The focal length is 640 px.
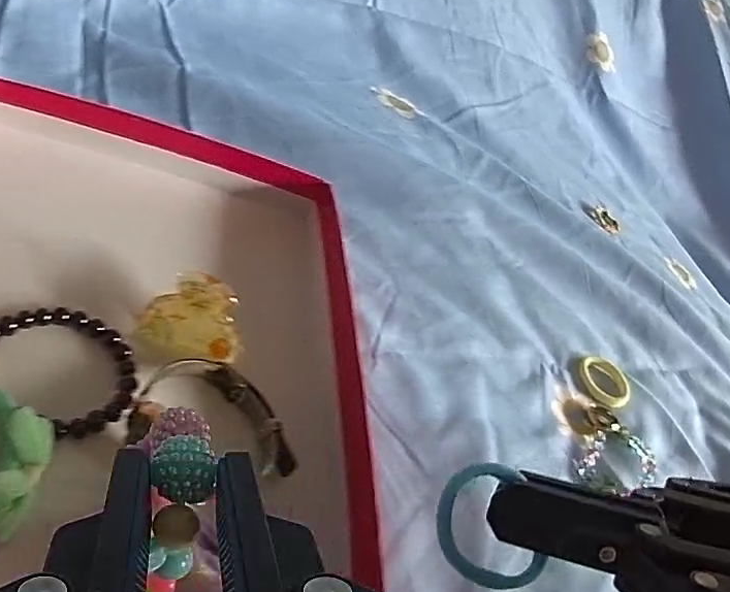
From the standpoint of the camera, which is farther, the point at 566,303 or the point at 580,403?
the point at 566,303

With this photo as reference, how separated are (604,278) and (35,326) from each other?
0.400m

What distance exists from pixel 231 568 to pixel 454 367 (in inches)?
10.18

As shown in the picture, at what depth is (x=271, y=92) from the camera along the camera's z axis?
44.9 centimetres

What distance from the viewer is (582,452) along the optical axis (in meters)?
0.335

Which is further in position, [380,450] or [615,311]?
[615,311]

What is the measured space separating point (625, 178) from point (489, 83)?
20.9cm

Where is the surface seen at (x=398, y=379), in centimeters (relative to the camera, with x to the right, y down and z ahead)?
(1.7, 4.0, 30.7)

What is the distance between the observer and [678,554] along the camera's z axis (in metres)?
0.141

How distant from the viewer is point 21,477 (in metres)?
0.165

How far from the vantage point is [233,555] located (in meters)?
0.087

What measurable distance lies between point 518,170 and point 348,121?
176 mm

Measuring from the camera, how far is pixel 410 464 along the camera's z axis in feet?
0.894

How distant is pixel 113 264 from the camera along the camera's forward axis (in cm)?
26.9

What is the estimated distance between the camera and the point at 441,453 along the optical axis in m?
0.284

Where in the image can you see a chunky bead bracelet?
(176, 456)

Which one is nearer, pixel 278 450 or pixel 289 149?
pixel 278 450

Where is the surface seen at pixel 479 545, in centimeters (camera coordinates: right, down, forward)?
(5.4, 10.3, 25.5)
